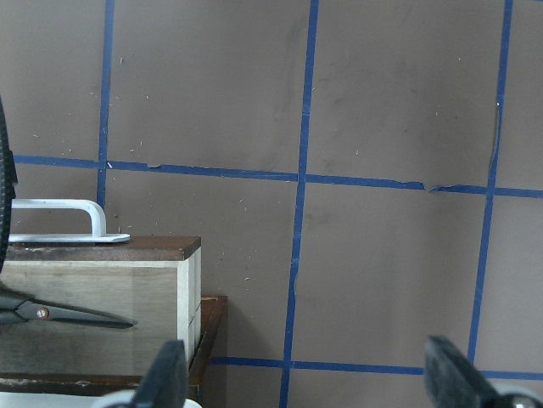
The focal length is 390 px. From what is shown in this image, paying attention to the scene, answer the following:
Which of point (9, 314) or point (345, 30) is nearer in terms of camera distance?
point (9, 314)

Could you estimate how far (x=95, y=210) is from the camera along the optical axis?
1.169 ft

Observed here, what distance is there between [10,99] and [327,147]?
38.6cm

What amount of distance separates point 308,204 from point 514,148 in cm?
26.6

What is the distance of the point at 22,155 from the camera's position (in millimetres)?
476

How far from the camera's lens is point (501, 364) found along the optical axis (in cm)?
51.1

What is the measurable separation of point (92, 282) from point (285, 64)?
322 millimetres

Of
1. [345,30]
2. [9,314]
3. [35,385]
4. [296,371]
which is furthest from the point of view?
[296,371]

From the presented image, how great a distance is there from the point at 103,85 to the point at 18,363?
312 millimetres

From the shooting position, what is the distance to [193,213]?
487 mm

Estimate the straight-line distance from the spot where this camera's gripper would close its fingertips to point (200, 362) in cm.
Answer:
18.6

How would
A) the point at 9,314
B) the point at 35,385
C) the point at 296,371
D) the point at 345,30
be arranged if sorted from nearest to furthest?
the point at 35,385
the point at 9,314
the point at 345,30
the point at 296,371

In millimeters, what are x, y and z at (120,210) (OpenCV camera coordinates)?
(-187, 6, 484)

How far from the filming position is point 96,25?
466 millimetres

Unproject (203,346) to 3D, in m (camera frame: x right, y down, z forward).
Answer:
(-0.061, 0.123, 0.345)

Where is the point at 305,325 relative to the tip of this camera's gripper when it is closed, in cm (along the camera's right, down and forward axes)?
(2.9, 9.4, 34.1)

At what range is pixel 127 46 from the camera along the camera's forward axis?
0.469 meters

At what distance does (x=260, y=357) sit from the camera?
50.3 cm

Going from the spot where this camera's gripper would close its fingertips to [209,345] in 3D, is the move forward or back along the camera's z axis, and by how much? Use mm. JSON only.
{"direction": "forward", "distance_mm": 191}

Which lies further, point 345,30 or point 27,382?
point 345,30

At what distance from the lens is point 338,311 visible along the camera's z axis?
1.643 ft

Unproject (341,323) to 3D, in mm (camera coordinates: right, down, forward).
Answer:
(88, 150, 502)

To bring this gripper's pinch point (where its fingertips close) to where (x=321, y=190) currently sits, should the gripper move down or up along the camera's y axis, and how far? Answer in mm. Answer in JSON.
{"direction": "up", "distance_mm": 76}

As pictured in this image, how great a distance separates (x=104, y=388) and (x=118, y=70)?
35.4 centimetres

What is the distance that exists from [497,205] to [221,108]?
365mm

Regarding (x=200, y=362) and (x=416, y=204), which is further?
(x=416, y=204)

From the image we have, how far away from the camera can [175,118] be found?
477 mm
